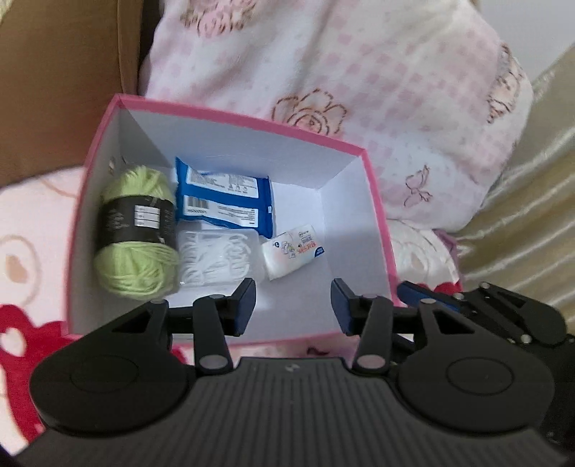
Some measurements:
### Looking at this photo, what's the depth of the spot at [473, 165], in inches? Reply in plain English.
The spot at [473, 165] has a depth from the camera of 14.9 inches.

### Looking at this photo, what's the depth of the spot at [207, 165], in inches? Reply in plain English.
The spot at [207, 165] has a depth from the camera of 12.1 inches.

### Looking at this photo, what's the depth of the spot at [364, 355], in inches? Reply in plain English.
The spot at [364, 355] has a depth from the camera of 2.4 inches.

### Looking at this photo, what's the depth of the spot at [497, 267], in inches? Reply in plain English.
The spot at [497, 267] has a depth from the camera of 23.7 inches.

